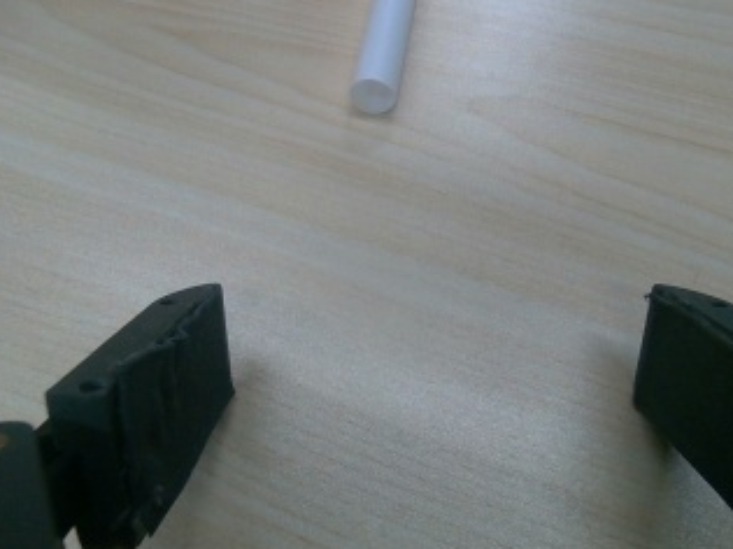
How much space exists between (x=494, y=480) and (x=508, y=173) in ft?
0.245

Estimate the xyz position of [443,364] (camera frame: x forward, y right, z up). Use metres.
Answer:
(0.107, 0.016, -0.019)

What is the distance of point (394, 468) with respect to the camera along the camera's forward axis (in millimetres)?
97

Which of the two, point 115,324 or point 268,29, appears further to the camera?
point 268,29

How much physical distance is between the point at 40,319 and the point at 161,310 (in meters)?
0.055

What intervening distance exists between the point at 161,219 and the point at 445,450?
8.6cm

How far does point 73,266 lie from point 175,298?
5.4 centimetres

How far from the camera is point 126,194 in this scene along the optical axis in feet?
0.427

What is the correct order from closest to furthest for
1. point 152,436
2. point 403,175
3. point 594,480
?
1. point 152,436
2. point 594,480
3. point 403,175

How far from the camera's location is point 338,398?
104 mm

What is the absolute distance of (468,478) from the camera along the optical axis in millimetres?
96

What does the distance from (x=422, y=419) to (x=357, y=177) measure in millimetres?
63

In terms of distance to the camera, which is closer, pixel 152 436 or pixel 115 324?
pixel 152 436

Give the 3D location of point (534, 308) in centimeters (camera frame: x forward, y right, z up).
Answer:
(11.2, 3.8, -0.8)

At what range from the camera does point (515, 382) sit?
10.4cm

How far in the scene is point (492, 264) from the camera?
4.62 inches

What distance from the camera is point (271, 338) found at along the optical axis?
0.111 metres

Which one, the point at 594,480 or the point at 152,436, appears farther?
the point at 594,480

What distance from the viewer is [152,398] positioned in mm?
67

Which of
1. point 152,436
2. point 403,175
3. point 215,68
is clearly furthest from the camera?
point 215,68

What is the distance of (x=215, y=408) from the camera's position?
0.089 meters

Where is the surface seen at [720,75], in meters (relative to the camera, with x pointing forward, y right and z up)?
(0.144, 0.105, 0.059)
